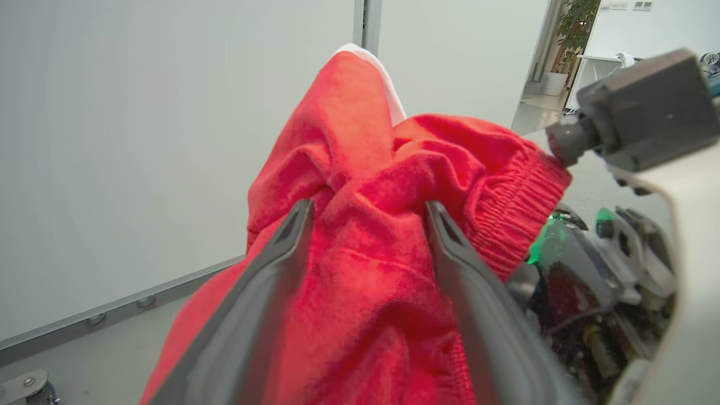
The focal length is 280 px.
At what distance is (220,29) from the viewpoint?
1.537 feet

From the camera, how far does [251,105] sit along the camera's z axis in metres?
0.569

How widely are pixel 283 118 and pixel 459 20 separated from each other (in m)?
0.652

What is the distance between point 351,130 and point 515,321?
8.2 centimetres

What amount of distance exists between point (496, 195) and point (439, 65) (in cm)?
91.1

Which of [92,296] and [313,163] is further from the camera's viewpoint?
[92,296]

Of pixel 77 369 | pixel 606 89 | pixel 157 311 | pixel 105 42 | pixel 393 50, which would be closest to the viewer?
pixel 606 89

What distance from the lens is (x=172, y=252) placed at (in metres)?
0.606

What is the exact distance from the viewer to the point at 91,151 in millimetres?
438

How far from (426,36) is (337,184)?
854 millimetres

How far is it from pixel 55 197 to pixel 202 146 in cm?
24.7

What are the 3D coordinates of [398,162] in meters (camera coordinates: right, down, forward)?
(0.014, -0.015, 0.100)

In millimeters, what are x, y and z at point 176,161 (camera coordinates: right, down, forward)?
(-357, -81, 528)

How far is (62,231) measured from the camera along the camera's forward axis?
46.0 cm

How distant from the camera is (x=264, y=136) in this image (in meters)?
0.618

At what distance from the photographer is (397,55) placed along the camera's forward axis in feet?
2.465

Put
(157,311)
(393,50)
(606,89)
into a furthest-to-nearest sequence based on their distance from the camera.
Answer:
1. (393,50)
2. (157,311)
3. (606,89)

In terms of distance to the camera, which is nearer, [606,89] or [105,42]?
[606,89]

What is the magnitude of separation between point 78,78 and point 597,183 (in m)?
0.919

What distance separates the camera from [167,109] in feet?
1.571

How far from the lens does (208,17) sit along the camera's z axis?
1.474 feet

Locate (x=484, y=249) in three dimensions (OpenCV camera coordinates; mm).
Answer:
(45, 17, 101)

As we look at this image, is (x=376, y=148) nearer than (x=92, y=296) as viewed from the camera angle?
Yes
